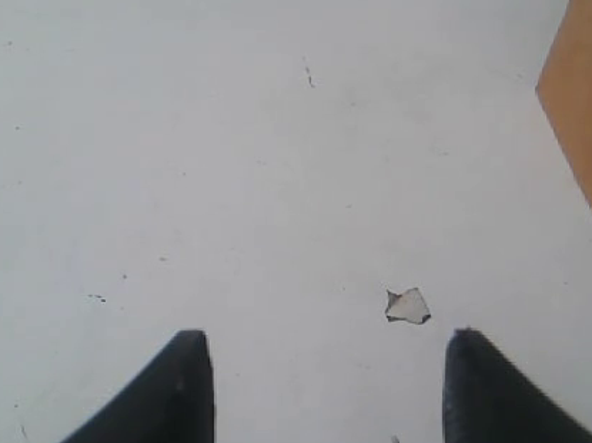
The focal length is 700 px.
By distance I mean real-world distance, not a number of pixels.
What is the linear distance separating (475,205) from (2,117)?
0.304 metres

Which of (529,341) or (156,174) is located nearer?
(529,341)

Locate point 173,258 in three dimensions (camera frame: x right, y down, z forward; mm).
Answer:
(-63, 19, 364)

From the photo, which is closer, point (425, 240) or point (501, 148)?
point (425, 240)

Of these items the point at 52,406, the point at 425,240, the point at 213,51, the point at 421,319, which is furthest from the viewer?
the point at 213,51

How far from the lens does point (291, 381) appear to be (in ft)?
1.007

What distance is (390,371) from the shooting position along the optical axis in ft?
1.022

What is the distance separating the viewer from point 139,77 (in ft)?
1.645

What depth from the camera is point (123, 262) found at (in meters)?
0.362

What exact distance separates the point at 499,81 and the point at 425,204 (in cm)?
15.7

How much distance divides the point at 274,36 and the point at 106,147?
18.3 centimetres

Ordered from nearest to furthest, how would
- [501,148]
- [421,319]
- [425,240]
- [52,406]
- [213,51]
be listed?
[52,406], [421,319], [425,240], [501,148], [213,51]

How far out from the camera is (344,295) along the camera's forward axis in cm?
34.5

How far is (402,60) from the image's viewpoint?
0.528 m

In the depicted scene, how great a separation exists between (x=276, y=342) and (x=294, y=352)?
10 mm

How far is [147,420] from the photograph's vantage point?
90 millimetres

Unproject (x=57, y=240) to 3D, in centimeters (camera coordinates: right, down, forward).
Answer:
(-12.5, 0.9, 37.5)

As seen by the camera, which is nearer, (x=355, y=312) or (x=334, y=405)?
(x=334, y=405)

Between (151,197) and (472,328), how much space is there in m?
0.195

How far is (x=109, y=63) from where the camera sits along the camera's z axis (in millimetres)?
515

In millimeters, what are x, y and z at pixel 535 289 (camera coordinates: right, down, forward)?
(120, 34, 352)

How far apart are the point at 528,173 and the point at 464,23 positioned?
0.657ft

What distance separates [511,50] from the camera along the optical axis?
1.776ft
